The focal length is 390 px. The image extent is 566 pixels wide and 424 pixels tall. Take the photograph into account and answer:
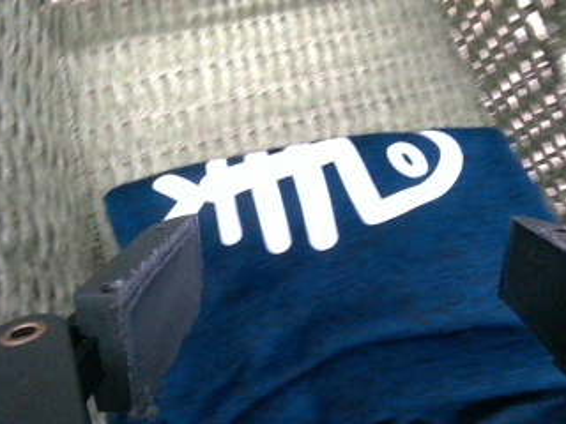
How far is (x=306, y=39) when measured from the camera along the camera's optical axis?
0.851 feet

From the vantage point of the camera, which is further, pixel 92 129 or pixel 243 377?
pixel 92 129

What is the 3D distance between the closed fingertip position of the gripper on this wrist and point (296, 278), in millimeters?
96

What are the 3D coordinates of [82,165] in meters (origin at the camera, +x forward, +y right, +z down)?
(0.235, -0.116, -0.027)

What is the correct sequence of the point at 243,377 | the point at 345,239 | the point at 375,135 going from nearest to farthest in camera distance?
the point at 243,377
the point at 345,239
the point at 375,135

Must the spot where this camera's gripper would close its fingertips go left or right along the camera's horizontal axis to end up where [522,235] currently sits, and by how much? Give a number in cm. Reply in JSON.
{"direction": "right", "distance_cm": 3.5}

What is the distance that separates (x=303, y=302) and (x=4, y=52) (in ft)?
0.611

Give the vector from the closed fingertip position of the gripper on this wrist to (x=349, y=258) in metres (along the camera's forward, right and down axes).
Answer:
(0.093, 0.016, 0.018)

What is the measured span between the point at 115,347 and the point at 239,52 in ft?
0.751

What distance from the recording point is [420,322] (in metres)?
0.189

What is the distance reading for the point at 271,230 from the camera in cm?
21.2

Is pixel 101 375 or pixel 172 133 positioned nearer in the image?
pixel 101 375

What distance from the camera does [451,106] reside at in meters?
0.246

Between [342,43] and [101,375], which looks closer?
[101,375]

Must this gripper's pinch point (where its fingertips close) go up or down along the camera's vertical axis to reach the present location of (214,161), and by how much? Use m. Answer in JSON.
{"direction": "up", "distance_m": 0.037}

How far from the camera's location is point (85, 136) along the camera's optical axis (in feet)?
0.790

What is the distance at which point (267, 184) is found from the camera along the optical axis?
0.722 ft

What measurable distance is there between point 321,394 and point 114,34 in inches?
9.91

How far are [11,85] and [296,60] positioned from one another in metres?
0.155

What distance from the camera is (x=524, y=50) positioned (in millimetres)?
199

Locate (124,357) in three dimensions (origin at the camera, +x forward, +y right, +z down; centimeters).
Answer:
(6.7, -2.7, 2.5)

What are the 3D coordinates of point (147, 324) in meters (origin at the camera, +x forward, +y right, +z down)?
(0.074, -0.025, 0.021)

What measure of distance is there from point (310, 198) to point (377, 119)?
0.075 m

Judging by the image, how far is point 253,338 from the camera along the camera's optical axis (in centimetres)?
19.3

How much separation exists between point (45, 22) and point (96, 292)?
0.246m

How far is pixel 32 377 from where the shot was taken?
56mm

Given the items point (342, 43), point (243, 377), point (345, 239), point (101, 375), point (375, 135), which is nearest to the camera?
point (101, 375)
